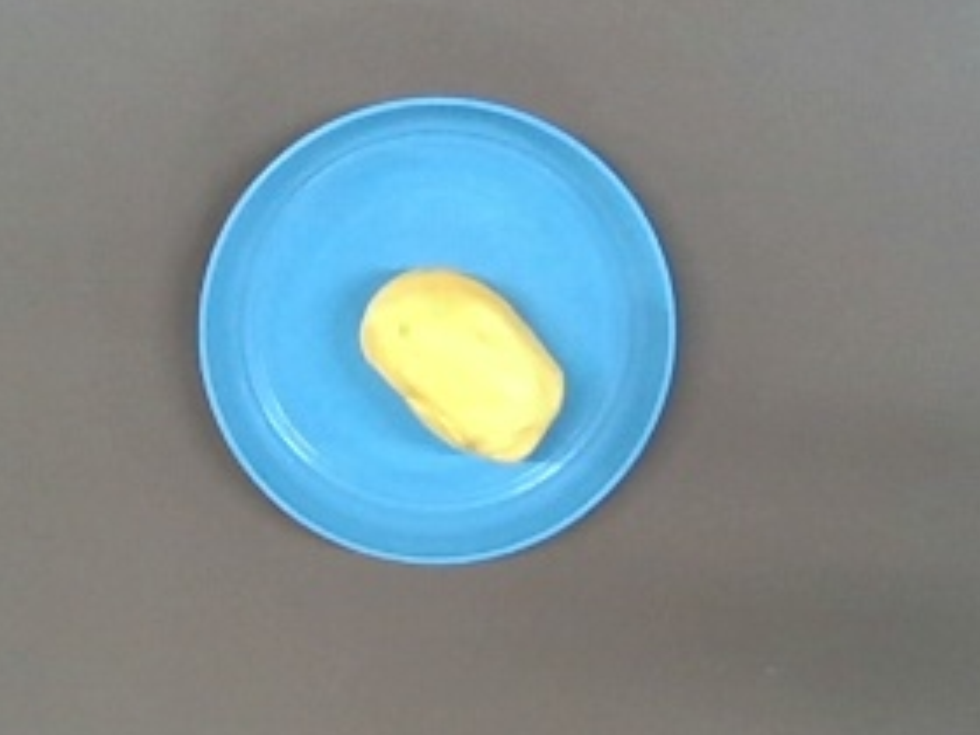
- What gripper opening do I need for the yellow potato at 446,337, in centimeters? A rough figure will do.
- 6 cm
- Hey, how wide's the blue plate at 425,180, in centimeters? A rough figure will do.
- 20 cm
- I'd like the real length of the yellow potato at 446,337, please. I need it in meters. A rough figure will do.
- 0.09 m
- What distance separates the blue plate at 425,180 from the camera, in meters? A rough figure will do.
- 0.56 m
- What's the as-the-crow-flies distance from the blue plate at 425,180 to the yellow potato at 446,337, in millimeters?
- 71 mm
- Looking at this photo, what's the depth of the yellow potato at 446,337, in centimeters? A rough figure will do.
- 54 cm
